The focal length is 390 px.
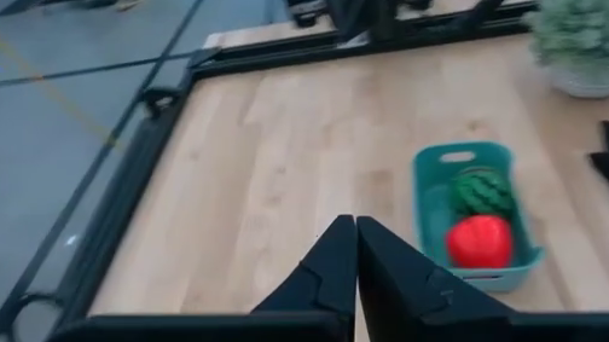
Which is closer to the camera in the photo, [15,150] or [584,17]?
[584,17]

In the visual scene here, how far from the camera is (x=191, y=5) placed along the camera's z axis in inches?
132.30

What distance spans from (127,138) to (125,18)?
72.51 inches

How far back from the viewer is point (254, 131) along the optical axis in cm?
60.9

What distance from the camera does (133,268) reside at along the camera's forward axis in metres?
0.471

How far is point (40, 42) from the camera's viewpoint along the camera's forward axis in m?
3.480

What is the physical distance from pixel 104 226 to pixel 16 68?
3495mm

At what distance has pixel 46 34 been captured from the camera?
3.596 metres

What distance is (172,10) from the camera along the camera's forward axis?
3.386 meters

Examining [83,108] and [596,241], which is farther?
[83,108]

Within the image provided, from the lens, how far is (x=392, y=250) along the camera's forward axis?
82 millimetres

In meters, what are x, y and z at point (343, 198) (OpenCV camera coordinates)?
(0.048, 0.034, 0.478)

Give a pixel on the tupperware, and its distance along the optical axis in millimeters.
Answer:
[436,215], 428 millimeters

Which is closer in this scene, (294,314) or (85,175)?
(294,314)

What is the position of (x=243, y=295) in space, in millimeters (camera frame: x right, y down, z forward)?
(-64, 131, 416)

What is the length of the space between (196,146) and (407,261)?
57.1cm

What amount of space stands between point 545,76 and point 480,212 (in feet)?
1.017

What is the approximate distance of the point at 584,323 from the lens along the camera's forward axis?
0.113ft
